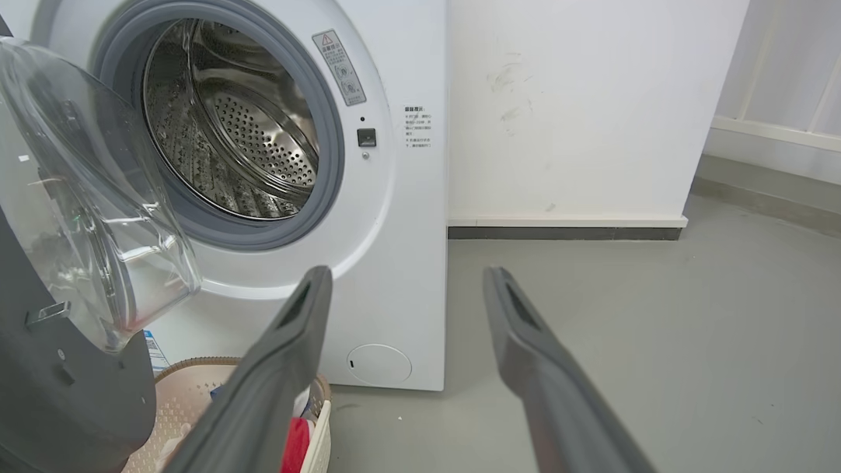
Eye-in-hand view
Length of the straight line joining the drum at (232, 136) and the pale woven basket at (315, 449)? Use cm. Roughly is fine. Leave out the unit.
71

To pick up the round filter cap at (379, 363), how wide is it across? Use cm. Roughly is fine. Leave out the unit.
11

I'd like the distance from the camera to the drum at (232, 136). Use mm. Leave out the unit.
884

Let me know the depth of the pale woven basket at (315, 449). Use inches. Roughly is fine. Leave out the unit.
19

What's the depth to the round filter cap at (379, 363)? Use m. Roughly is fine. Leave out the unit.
0.67

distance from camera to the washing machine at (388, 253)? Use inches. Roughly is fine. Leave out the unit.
21

